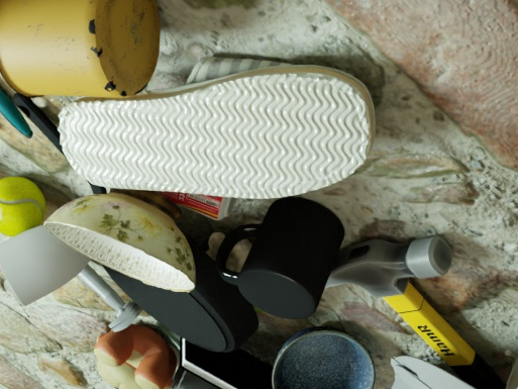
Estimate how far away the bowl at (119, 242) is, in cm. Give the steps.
Edge pixels: (47, 219), (195, 284)
Physical span ≈ 14.7 cm
Span in pixels = √((195 − 47)² + (284 − 219)²) = 162 px
Focal length ≈ 930 px
Depth = focal length × physical span / span in pixels = 930 × 14.7 / 162 = 84.4 cm
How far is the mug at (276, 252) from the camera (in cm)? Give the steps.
Edge pixels: (308, 199), (256, 308)
Physical span ≈ 11.5 cm
Span in pixels = √((308 − 256)² + (308 − 199)²) = 121 px
Depth = focal length × physical span / span in pixels = 930 × 11.5 / 121 = 88.4 cm
